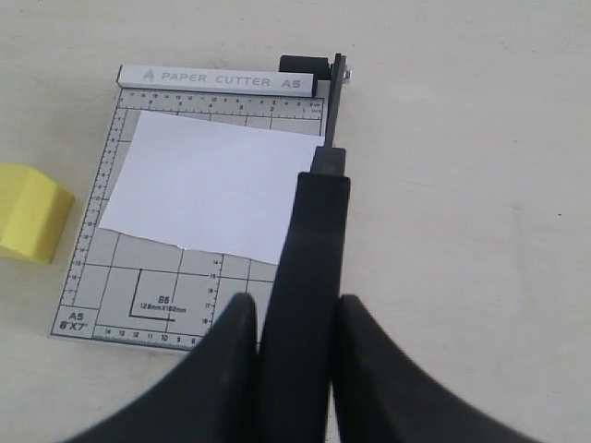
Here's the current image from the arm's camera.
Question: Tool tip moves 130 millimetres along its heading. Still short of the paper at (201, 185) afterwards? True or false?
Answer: true

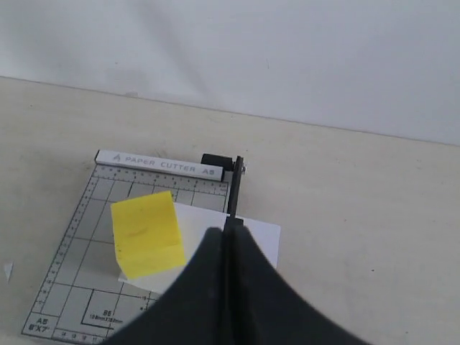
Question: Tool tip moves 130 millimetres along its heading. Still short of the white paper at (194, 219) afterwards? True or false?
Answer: true

